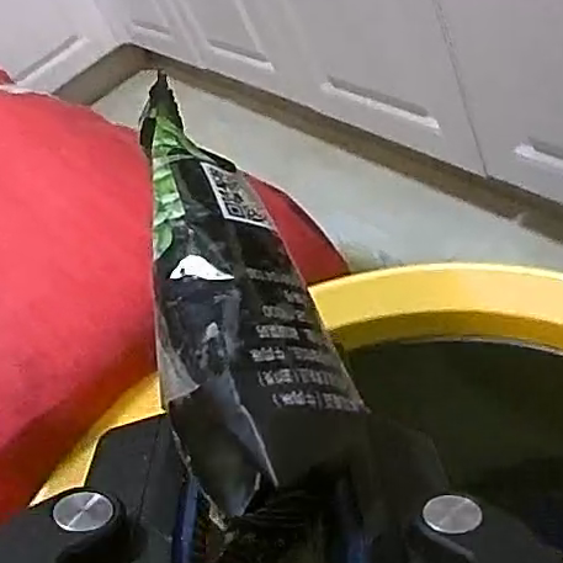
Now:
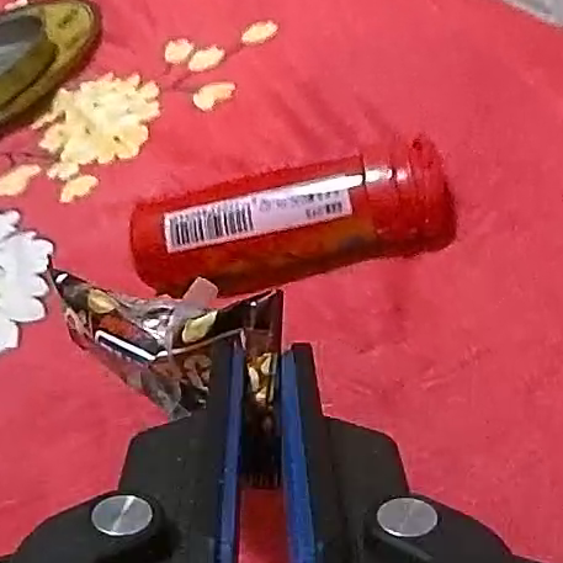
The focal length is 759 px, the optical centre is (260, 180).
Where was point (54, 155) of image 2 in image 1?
out of view
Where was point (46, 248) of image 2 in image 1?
out of view
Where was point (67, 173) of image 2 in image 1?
out of view
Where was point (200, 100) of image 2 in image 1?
out of view
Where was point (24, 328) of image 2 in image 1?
out of view
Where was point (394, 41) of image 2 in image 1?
out of view
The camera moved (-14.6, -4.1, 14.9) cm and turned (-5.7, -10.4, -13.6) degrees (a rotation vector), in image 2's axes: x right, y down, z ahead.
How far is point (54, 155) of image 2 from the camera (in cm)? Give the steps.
In image 1: out of view, so can't triangulate
Estimated depth ≈ 33.5 cm
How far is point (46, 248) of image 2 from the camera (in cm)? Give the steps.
In image 1: out of view, so can't triangulate
Estimated depth ≈ 27.9 cm
